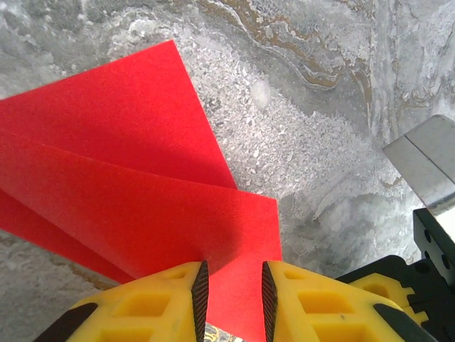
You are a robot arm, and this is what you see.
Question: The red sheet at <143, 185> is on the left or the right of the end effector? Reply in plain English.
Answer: To bring the tool in line with the red sheet at <143, 185>, nudge it left.

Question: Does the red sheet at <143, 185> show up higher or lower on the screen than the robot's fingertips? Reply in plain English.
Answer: In the 2D image, the red sheet at <143, 185> appears higher than the robot's fingertips.

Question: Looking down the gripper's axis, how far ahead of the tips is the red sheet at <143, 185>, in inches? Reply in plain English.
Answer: Counting only the direction the gripper points, the red sheet at <143, 185> is ahead of the jaw tips by 0.3 in.

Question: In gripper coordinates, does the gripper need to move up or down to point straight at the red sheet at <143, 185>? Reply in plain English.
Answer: In the tool frame, the vertical direction toward the red sheet at <143, 185> is up.

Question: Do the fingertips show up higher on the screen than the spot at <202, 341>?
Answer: Yes.

